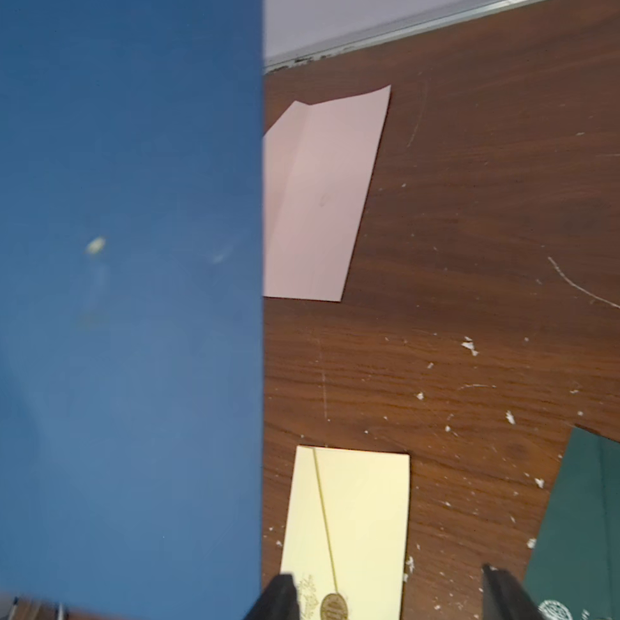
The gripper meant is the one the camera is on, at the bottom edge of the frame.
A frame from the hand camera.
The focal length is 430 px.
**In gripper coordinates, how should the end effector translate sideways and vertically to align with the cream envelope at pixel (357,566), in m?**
You'd move 0.014m left and 0.204m down.

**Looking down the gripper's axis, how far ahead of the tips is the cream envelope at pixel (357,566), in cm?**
16.7cm in the pointing direction.

